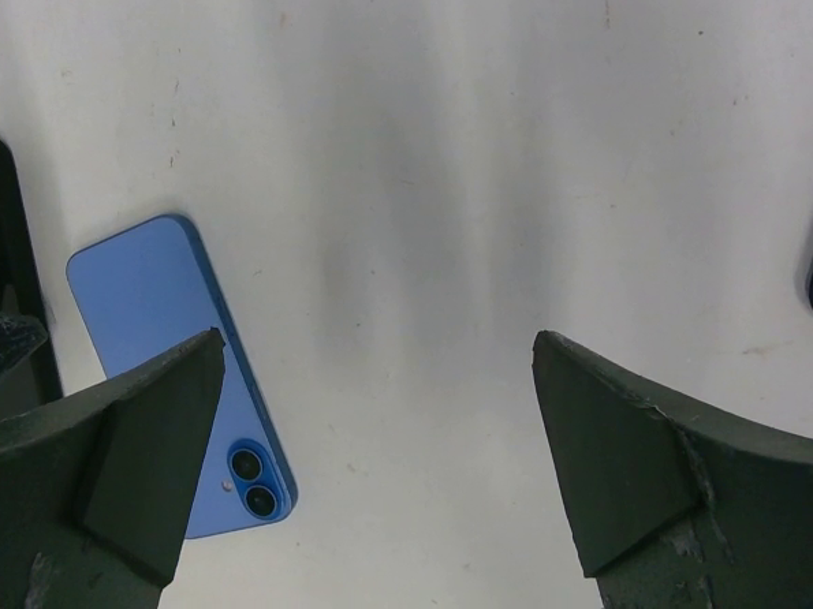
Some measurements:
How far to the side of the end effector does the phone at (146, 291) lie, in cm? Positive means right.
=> -10.5
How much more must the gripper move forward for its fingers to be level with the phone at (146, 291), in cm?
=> 6.8
